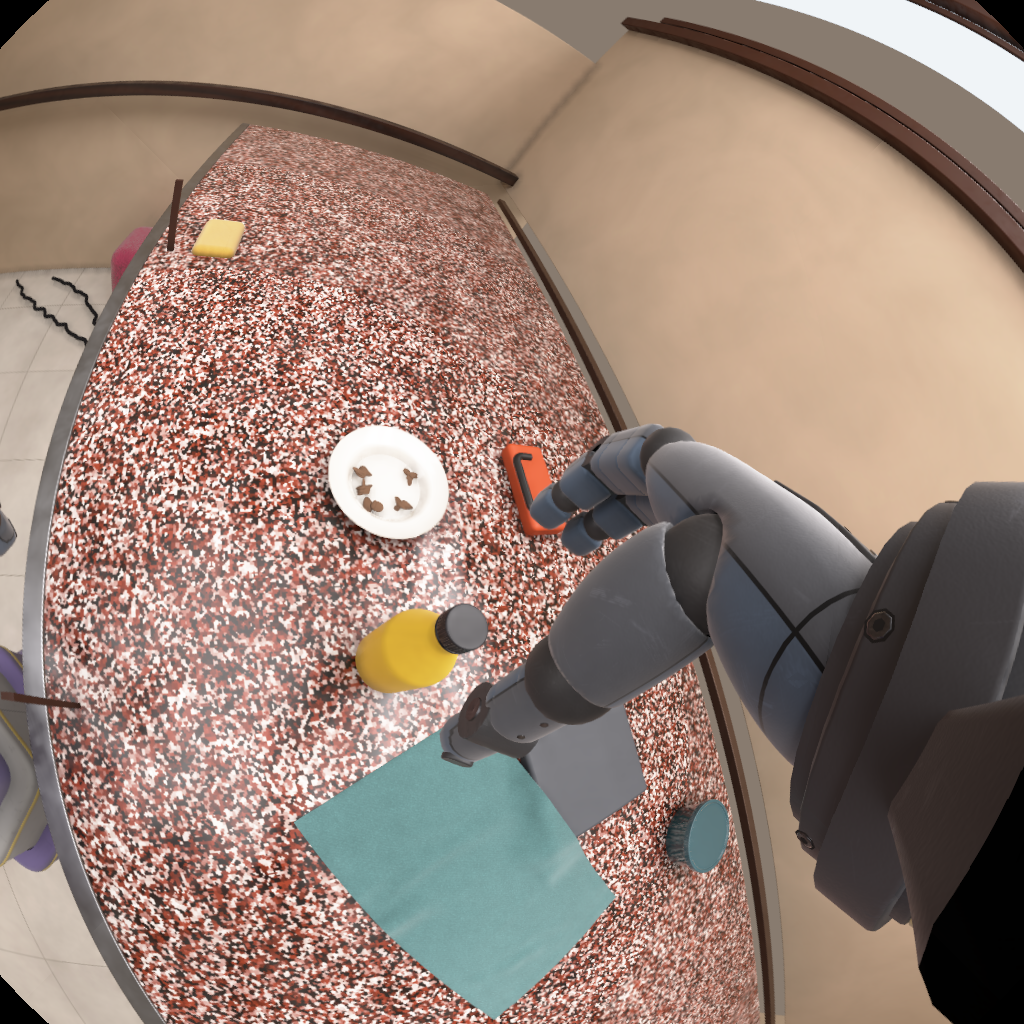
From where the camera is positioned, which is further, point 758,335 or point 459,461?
point 758,335

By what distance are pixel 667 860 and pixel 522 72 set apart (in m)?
2.343

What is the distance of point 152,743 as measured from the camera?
0.222m

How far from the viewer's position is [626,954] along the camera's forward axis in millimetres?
329

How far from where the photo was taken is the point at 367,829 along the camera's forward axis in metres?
0.294

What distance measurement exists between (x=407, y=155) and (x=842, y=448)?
186.0 cm

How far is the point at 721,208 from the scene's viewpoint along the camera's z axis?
2.449 ft

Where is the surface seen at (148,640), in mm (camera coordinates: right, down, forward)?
(-325, 115, 259)

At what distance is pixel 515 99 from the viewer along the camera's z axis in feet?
3.630

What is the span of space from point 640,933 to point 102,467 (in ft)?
2.939

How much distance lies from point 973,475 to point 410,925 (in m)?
1.013

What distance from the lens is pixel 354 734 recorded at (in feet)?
1.106

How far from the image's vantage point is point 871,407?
55.1cm

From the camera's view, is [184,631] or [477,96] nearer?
[184,631]

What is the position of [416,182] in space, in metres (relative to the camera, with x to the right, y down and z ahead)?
(-0.289, -0.996, 0.960)

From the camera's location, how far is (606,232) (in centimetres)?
104.8

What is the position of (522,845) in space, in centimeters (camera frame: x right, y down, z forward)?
(1.2, 37.0, 35.9)

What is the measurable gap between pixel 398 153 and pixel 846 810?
201.6 cm

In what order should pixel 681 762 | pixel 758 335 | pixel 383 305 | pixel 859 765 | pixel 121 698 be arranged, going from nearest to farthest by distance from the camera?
pixel 859 765 < pixel 121 698 < pixel 681 762 < pixel 383 305 < pixel 758 335

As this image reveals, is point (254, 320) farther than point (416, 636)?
Yes

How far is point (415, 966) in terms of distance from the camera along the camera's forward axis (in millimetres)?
229

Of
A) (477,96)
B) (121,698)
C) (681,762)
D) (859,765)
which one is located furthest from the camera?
(477,96)

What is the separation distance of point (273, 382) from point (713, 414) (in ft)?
2.769
